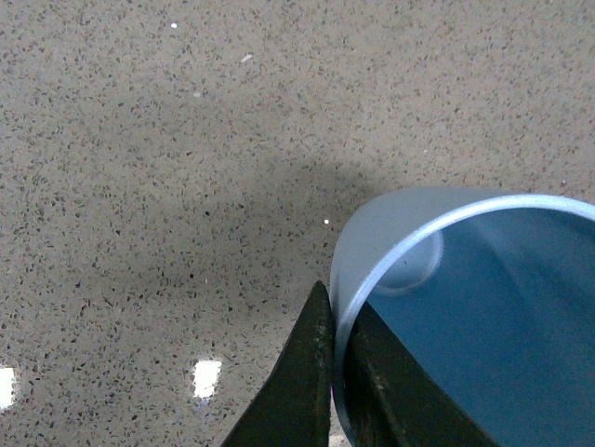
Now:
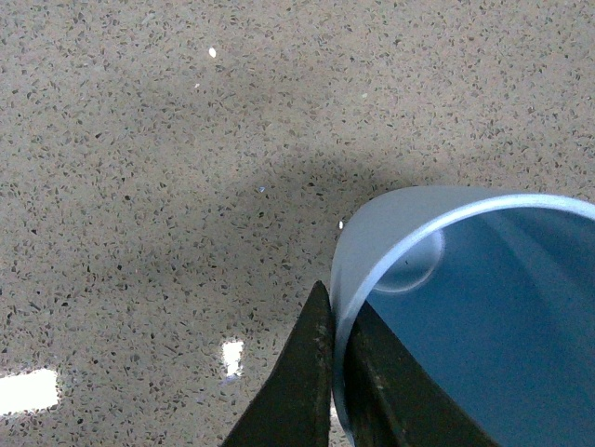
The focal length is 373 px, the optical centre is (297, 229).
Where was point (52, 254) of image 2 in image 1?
[134, 256]
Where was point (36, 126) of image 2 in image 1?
[136, 137]
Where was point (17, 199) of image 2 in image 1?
[109, 201]
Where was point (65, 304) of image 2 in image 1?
[140, 303]
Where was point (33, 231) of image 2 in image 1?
[120, 232]
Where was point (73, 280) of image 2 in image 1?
[150, 282]
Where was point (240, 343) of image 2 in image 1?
hidden
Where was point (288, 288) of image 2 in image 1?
hidden
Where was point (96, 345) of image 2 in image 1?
[163, 345]
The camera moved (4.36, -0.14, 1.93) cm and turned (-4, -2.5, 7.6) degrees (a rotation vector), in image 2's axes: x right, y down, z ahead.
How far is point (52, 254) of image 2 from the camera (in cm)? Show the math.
Match in image 1: (134, 256)
Lens distortion: small
With the camera's turn undone = (134, 256) rotated by (4, 2.5, -7.6) degrees = (157, 250)
Disparity in x = 157 - 52 = 105 px
Pixels from centre = 157 - 297 = -140 px
Depth = (focal length × move right - pixels from centre × move ahead) / disparity = (373 × 4.36 - (-140) × 1.93) / 105 = (1626.28 - (-270.2)) / 105 = 1896.48 / 105 = 18.1 cm
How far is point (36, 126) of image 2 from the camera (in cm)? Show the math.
Match in image 1: (136, 137)
Lens distortion: small
With the camera's turn undone = (136, 137) rotated by (4, 2.5, -7.6) degrees = (140, 132)
Disparity in x = 140 - 36 = 104 px
Pixels from centre = 140 - 297 = -157 px
Depth = (focal length × move right - pixels from centre × move ahead) / disparity = (373 × 4.36 - (-157) × 1.93) / 104 = (1626.28 - (-303.01)) / 104 = 1929.29 / 104 = 18.6 cm
